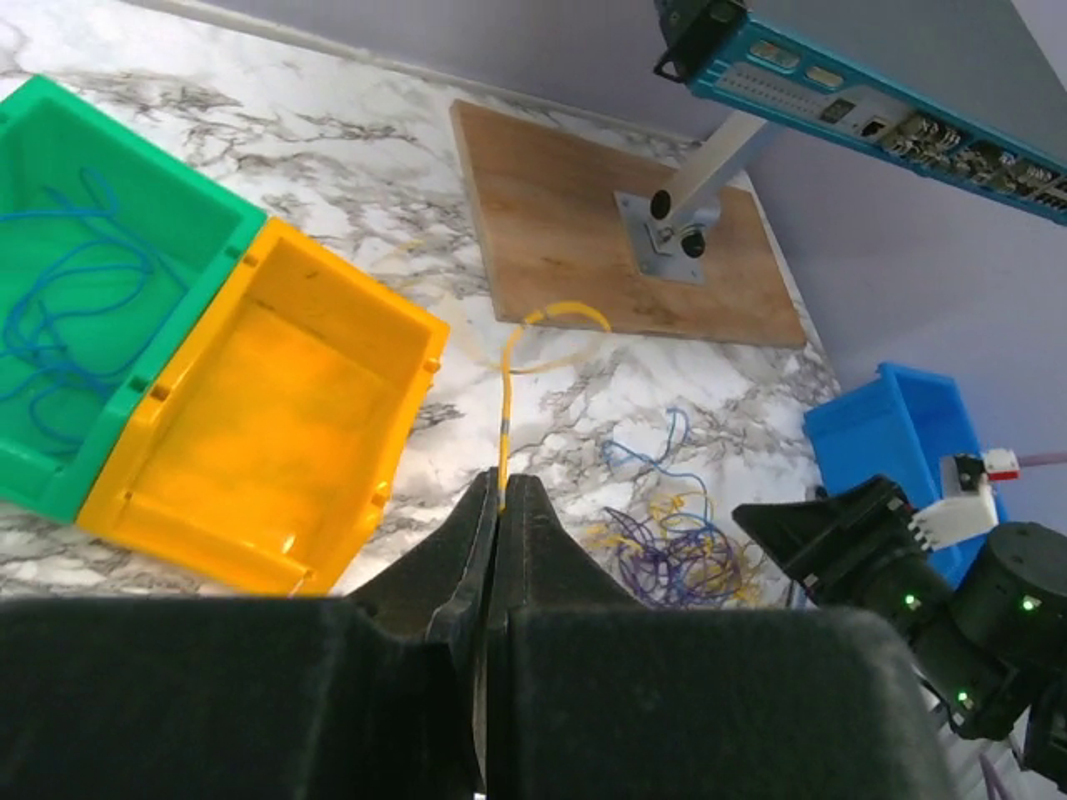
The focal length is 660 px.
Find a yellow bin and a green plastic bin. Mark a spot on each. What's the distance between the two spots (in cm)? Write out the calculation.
Yellow bin: pixel (250, 470), depth ≈ 37.8 cm
Green plastic bin: pixel (112, 320), depth ≈ 36.5 cm
Offset in the image plane ≈ 11.3 cm
Depth offset = 37.8 − 36.5 = 1.3 cm
Straight-line distance = √(offset in the image plane² + depth offset²) = √(11.3² + 1.3²) = 11.4 cm
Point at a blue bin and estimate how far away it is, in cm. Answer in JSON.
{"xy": [891, 429], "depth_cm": 65.0}
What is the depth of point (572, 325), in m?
0.572
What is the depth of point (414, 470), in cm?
44.1
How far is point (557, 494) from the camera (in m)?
0.502
